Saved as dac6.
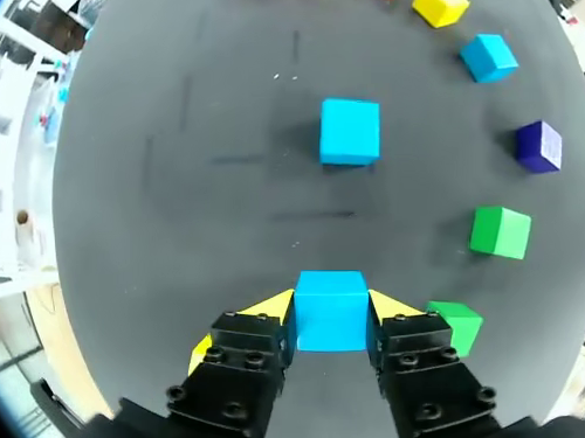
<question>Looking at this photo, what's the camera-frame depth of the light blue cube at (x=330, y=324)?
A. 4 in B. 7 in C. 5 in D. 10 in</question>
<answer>A</answer>
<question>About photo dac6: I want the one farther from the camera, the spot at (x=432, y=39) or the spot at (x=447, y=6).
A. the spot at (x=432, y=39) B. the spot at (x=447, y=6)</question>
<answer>A</answer>
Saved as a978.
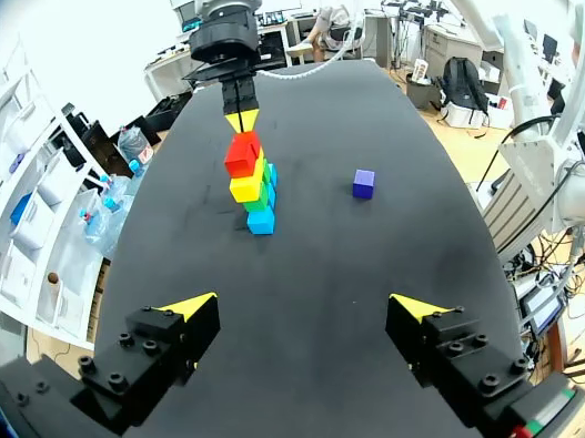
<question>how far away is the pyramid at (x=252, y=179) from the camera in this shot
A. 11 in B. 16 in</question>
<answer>A</answer>
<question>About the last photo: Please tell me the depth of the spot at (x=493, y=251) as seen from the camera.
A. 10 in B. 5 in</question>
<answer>A</answer>
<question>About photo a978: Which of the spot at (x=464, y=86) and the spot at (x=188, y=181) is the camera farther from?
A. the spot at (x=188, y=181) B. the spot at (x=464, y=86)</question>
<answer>B</answer>
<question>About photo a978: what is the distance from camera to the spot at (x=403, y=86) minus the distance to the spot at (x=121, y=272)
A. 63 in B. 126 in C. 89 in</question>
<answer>A</answer>
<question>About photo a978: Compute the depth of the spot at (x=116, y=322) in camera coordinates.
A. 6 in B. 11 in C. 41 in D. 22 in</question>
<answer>B</answer>
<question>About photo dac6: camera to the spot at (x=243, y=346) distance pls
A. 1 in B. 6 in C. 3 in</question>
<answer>C</answer>
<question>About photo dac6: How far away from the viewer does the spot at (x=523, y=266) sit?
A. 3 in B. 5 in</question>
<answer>B</answer>
